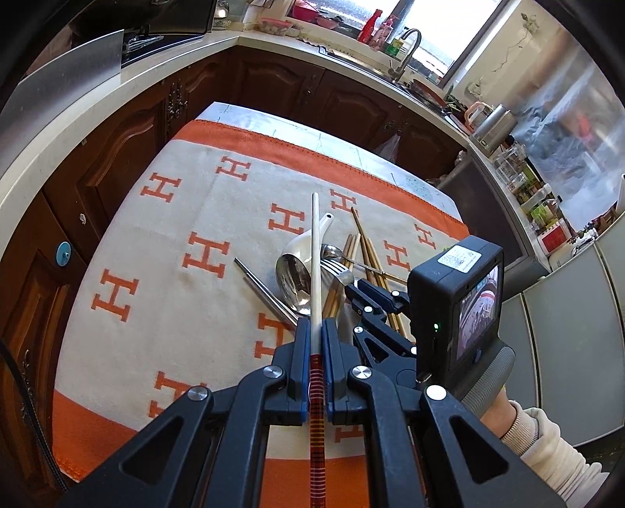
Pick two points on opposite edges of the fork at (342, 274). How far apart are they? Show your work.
True span ≈ 4.5 cm
Opposite edges: (324, 259), (353, 283)
Span in the image = √((353 - 324)² + (283 - 259)²) = 38 px
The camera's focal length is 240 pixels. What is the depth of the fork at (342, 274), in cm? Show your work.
Distance = focal length × true span / span in the image = 240 × 4.5 / 38 = 28.4 cm
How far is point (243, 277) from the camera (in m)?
0.243
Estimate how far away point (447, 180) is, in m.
0.981
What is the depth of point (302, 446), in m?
0.177
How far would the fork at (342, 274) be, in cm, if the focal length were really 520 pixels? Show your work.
Distance = focal length × true span / span in the image = 520 × 4.5 / 38 = 61.6 cm
